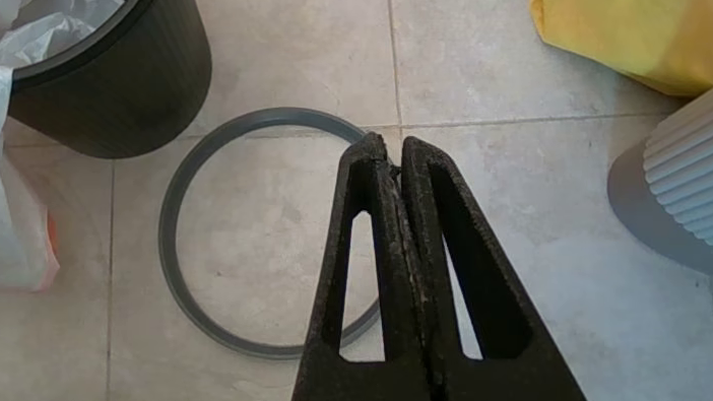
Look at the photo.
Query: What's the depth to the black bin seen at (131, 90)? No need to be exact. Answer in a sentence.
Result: It's about 51 centimeters away.
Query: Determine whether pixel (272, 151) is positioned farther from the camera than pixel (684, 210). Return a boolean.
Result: true
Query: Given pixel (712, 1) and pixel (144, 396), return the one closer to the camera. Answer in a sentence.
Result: Pixel (712, 1) is closest.
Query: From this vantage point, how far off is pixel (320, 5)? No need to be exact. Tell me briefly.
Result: Looks like 69 centimeters.
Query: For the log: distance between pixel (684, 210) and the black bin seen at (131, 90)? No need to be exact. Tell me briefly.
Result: ~47 centimeters
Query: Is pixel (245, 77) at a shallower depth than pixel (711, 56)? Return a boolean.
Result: false
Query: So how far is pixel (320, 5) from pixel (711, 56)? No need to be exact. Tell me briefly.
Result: About 38 centimeters.
